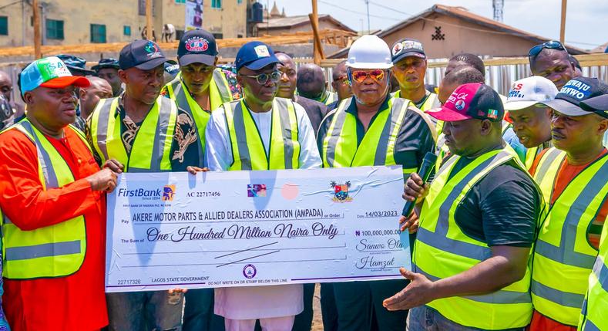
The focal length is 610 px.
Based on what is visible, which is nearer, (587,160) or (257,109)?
(587,160)

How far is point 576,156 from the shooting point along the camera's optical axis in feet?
10.8

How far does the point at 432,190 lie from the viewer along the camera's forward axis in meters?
3.64

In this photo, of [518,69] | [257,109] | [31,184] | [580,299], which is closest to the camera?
[580,299]

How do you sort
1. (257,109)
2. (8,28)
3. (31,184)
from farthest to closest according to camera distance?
(8,28)
(257,109)
(31,184)

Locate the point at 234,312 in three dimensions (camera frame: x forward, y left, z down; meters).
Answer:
(4.41, 0.50, 1.05)

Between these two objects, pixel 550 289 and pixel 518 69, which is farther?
pixel 518 69

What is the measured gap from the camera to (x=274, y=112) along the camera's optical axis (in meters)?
4.64

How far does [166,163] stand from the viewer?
453 centimetres

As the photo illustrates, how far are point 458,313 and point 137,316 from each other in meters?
2.28

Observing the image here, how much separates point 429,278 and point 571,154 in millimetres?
1032

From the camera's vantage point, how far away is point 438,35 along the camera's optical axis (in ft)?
74.3

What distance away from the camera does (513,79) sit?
11161 millimetres

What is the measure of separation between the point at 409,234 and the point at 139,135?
83.9 inches

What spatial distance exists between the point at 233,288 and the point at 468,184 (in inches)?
77.4

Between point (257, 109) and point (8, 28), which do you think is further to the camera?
point (8, 28)

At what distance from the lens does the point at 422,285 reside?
3.21 m

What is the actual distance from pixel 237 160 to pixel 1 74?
5239mm

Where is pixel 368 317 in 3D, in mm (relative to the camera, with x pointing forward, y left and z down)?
(4637, -490, 1149)

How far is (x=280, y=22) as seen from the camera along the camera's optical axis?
48.5 metres

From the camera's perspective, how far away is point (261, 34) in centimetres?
4915

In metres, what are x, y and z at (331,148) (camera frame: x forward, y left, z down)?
(4.71, -0.21, -0.13)

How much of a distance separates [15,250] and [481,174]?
9.25 feet
